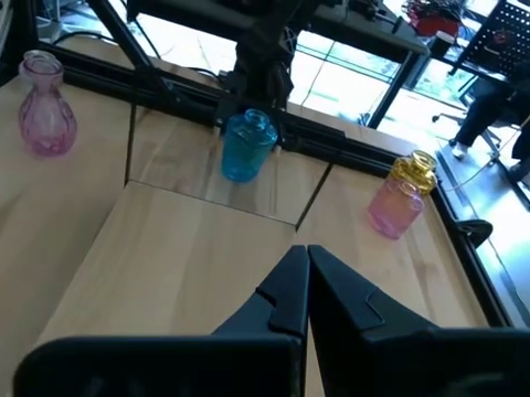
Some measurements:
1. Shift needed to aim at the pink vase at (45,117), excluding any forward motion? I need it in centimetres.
left 26.9cm, up 0.1cm
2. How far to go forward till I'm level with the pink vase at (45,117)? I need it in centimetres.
31.3cm
